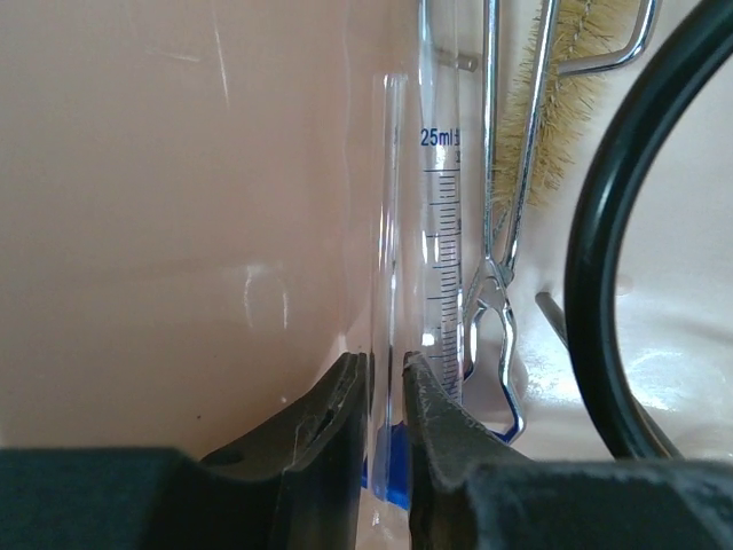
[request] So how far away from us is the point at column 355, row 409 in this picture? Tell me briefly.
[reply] 11.2 centimeters from the camera.
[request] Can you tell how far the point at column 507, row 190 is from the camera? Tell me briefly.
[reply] Around 16.5 centimeters.
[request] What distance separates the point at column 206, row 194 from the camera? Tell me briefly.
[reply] Around 9.8 centimeters.
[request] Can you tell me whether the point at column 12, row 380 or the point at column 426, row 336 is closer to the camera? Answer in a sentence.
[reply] The point at column 12, row 380 is closer.
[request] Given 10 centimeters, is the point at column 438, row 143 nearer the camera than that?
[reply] No.
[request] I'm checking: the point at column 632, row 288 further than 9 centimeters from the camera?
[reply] Yes.
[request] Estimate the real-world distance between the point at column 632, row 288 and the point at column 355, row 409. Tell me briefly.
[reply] ~11.4 centimeters
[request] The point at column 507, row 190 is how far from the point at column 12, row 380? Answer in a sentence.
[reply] It's about 14.2 centimeters.
